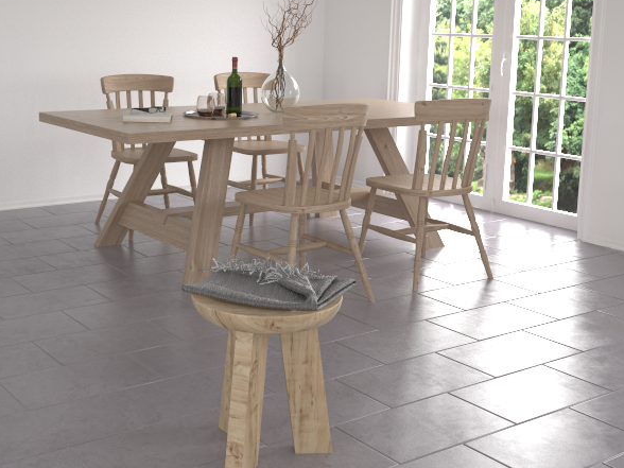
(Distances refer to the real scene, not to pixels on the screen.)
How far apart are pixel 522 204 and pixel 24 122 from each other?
3.26 m

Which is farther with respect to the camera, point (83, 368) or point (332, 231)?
point (332, 231)

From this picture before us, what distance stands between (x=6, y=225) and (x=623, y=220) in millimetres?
3566

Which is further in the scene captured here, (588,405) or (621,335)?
(621,335)

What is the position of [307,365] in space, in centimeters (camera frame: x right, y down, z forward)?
(-2, 38, 274)

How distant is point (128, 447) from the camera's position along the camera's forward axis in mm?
2786

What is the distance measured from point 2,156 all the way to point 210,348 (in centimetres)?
289

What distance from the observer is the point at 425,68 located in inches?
265

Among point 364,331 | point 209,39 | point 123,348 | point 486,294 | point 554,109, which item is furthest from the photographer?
point 209,39

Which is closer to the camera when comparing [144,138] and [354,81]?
[144,138]

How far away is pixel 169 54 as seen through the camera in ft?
21.2

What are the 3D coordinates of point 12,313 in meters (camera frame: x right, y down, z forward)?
(-1.27, 0.34, 3.93)

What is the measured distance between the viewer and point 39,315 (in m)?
3.92

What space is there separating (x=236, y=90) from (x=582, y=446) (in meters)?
2.60

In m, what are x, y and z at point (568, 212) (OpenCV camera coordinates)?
(1.59, -0.14, 5.97)

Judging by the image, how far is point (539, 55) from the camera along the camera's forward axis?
19.6 feet

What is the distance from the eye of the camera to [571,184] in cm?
592

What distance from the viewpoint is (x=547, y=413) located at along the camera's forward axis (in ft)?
10.4

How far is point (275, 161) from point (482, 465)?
4664mm

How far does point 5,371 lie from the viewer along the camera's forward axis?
331cm

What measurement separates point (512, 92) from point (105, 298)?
3214mm

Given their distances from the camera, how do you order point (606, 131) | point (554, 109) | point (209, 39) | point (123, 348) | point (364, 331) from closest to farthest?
point (123, 348)
point (364, 331)
point (606, 131)
point (554, 109)
point (209, 39)

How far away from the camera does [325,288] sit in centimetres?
273
